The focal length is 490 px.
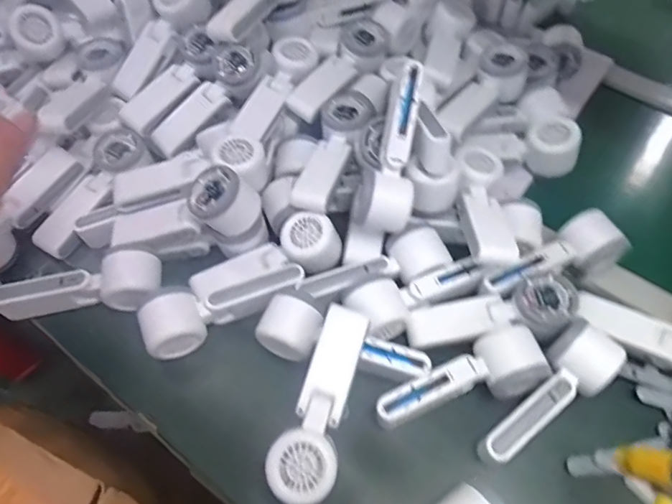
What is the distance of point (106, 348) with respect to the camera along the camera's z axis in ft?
1.790

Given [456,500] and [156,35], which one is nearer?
[456,500]

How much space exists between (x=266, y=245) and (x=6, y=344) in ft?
2.782

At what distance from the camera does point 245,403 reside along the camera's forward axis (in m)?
0.485

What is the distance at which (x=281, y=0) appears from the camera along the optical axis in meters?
0.591

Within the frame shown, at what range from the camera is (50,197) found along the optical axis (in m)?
0.554

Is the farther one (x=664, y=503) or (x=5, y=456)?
(x=5, y=456)

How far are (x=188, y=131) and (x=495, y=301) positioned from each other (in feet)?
1.310

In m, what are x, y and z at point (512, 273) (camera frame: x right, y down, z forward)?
(0.182, 0.022, 0.506)

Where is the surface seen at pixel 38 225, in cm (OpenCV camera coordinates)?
(-33.2, -2.9, 54.7)

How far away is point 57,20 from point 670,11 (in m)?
0.950

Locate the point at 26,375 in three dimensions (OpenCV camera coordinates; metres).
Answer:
(-0.700, 0.278, 1.108)

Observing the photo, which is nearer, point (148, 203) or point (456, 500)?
point (456, 500)

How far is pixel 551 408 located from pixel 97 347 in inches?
18.59

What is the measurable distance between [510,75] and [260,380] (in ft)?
1.510

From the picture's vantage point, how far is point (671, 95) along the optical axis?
716 millimetres

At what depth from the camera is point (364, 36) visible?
2.013 feet

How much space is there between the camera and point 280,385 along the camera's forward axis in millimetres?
491

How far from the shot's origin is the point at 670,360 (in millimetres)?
475

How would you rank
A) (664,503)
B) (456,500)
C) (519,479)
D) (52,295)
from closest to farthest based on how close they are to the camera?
(664,503)
(456,500)
(519,479)
(52,295)

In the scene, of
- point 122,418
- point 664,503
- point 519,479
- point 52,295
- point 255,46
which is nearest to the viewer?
point 664,503

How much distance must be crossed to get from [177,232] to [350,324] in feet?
0.667

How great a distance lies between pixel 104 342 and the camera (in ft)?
1.777
